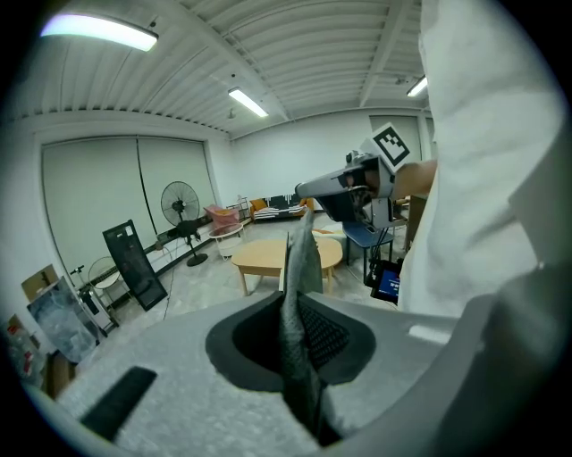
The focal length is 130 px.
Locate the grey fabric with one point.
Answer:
(299, 269)

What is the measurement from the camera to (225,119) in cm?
274.4

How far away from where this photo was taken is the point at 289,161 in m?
3.60

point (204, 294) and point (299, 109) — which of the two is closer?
point (204, 294)

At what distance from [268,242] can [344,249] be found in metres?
0.88

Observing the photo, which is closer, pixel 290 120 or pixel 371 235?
pixel 371 235

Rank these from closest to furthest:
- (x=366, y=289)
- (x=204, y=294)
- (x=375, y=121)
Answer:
(x=366, y=289) → (x=204, y=294) → (x=375, y=121)

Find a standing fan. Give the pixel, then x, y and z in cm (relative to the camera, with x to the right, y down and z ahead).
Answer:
[180,209], at (-178.5, -26.7, 194.6)

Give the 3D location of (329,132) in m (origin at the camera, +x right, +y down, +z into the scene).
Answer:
(1.144, -2.460, 3.078)

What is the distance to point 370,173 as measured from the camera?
0.606 ft

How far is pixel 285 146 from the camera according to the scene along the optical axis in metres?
3.50

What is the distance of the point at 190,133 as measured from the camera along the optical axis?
2.42 m

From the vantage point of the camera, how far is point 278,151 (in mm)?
3583

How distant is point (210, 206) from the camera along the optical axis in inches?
124.05

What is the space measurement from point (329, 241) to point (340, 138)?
3209 mm

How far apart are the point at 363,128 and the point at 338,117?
0.72 m

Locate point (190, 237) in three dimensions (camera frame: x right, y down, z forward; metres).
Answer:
(-1.962, 0.266, 2.436)

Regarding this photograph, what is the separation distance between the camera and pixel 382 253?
1529 millimetres

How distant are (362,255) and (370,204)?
1610 mm
